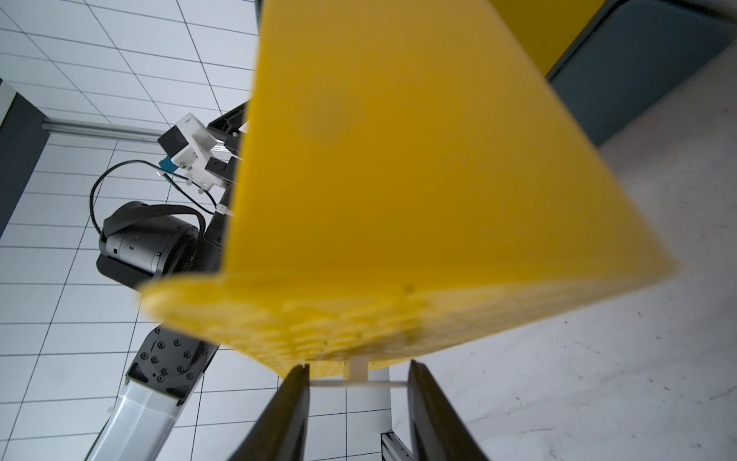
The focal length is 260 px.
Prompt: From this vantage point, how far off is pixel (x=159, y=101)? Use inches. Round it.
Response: The depth is 26 in.

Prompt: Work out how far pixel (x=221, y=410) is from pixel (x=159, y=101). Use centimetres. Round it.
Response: Close to 72 cm.

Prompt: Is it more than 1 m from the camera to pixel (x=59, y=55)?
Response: No

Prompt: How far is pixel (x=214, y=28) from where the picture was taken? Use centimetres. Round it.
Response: About 50 cm.

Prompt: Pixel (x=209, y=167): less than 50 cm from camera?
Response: Yes

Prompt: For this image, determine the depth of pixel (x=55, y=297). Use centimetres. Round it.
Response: Pixel (x=55, y=297) sits about 60 cm away.

